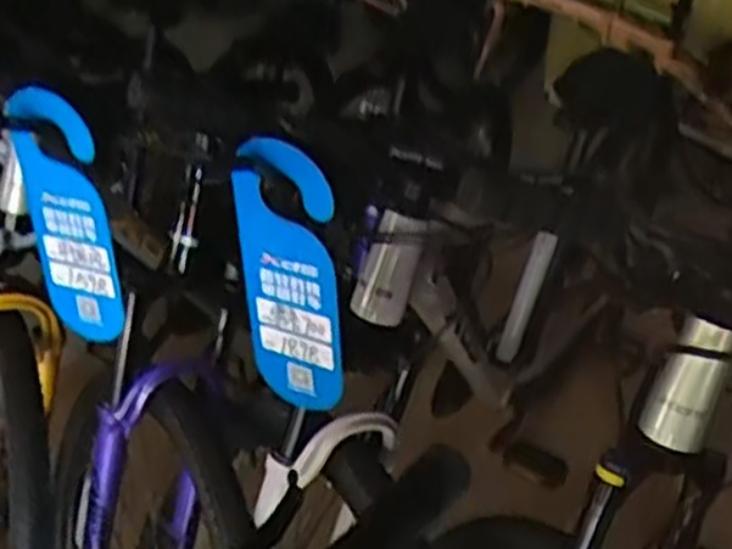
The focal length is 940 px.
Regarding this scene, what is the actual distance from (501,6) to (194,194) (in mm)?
2053

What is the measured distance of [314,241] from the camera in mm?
759

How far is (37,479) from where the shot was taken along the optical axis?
3.615ft

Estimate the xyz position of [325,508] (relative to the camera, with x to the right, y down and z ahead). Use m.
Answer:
(-0.047, 0.275, 1.096)

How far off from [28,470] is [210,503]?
0.23 meters

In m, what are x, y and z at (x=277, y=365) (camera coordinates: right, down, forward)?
(-0.082, 0.085, 0.867)

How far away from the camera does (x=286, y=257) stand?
2.569 feet

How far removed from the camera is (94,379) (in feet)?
4.30

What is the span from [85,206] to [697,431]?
1.960 feet

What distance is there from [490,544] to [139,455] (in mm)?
492

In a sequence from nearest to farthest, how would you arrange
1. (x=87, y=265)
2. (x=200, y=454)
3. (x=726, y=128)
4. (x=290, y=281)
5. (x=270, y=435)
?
(x=290, y=281), (x=87, y=265), (x=200, y=454), (x=270, y=435), (x=726, y=128)

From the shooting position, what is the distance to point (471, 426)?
5.550ft

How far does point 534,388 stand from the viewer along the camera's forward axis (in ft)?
5.14

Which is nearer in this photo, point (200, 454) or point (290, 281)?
point (290, 281)

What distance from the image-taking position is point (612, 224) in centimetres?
62.1

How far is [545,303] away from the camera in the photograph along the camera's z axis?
148.2 centimetres

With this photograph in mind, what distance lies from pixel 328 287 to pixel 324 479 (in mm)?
360

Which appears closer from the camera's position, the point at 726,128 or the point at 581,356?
the point at 581,356

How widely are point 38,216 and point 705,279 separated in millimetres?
628

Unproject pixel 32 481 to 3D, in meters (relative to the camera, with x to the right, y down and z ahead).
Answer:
(-0.390, 0.242, 1.100)

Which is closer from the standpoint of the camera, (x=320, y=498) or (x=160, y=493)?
(x=320, y=498)

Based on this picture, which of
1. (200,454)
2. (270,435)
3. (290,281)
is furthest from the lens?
(270,435)

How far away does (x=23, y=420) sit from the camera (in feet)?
3.71
